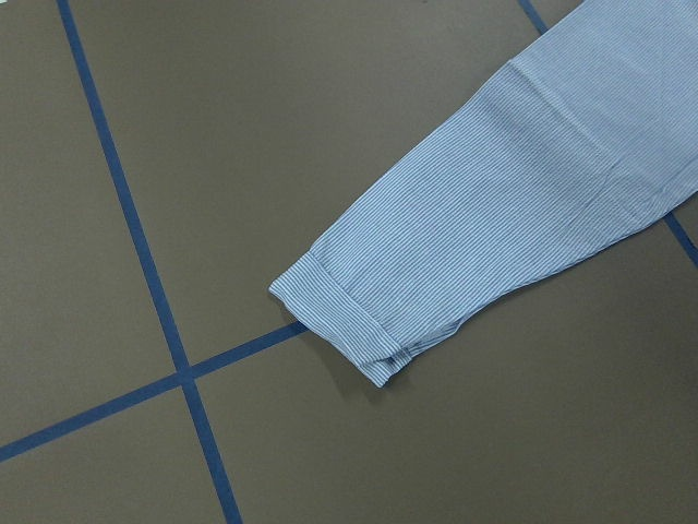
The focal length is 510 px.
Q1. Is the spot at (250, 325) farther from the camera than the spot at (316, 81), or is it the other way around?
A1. spot at (316, 81)

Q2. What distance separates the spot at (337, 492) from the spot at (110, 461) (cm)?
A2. 16.0

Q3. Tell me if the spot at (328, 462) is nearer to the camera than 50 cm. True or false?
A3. true

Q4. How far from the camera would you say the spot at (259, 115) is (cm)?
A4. 43.8

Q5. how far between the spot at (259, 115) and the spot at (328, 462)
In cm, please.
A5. 28.7

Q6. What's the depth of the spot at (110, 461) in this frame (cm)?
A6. 35.3

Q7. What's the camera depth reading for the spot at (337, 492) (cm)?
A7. 34.8

